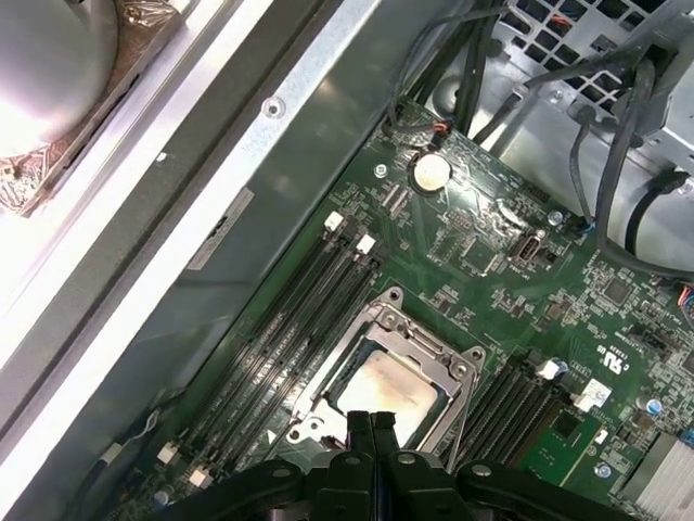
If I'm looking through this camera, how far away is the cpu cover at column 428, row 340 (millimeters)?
230 millimeters, roughly.
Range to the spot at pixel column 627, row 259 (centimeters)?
Roughly 23.2 centimeters.
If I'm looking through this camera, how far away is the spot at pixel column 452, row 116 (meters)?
Around 0.255 meters.
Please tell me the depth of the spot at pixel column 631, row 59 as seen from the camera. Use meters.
Approximately 0.195 meters.
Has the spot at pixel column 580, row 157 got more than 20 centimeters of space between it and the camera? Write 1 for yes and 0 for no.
1
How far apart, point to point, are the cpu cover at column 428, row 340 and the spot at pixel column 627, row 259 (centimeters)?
About 11.7 centimeters.
